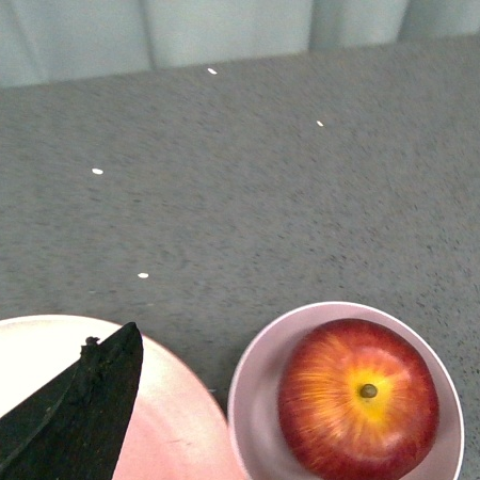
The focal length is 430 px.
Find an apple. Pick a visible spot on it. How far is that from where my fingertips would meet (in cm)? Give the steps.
Where the fingertips would meet: pixel (318, 339), depth ~ 10.2 cm
Apple: pixel (356, 394), depth ~ 19.3 cm
Forward = object depth - fingertip depth = 19.3 - 10.2 = 9.1 cm
Right of the fingertips ~ 2.7 cm
Down from the fingertips ~ 4.1 cm
Distance = sqrt(forward**2 + right**2 + down**2) = sqrt(9.1**2 + 2.7**2 + 4.1**2) = 10.3 cm
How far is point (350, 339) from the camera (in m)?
0.205
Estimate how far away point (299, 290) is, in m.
0.304
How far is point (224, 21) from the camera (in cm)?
40.1
